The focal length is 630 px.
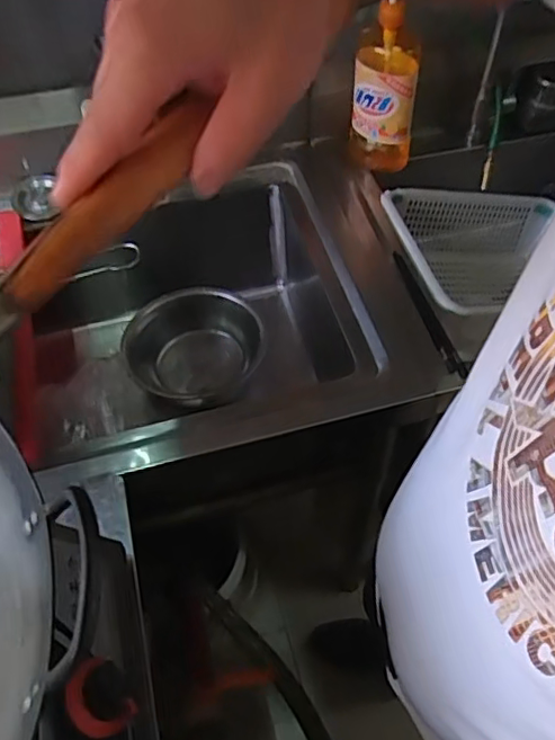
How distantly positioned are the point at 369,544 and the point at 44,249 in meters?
1.281

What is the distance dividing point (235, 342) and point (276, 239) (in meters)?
0.215

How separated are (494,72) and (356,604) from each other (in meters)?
1.127

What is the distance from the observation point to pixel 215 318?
110.5 centimetres

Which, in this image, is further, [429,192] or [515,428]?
[429,192]

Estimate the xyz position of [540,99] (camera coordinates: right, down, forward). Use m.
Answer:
(0.467, -0.476, 1.105)

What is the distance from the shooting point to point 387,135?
1030 millimetres

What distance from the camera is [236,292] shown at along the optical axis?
3.820 ft

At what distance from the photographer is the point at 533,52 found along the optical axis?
1051mm

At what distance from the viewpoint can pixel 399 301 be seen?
0.904m

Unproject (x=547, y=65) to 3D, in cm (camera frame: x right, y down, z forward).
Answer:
(46.4, -51.9, 107.4)

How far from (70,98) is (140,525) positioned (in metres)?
0.617

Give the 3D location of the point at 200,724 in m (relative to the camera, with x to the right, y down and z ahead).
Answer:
(-0.098, 0.460, 0.806)

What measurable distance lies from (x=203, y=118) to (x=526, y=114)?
1022 millimetres

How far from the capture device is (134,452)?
732mm

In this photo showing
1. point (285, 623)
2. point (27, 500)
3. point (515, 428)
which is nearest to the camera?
point (515, 428)

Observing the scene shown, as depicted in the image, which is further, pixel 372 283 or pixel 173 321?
pixel 173 321

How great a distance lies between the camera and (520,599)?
275 mm

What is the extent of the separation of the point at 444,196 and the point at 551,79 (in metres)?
0.288

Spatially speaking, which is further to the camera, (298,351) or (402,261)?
(298,351)

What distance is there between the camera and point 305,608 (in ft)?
4.687

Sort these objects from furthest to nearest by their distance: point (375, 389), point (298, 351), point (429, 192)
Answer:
point (298, 351), point (429, 192), point (375, 389)

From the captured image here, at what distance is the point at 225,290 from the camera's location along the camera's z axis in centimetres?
113.0
